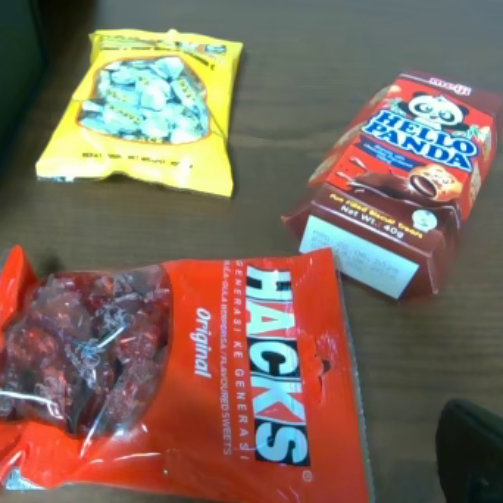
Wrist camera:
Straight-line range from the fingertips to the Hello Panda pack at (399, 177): 18.6cm.
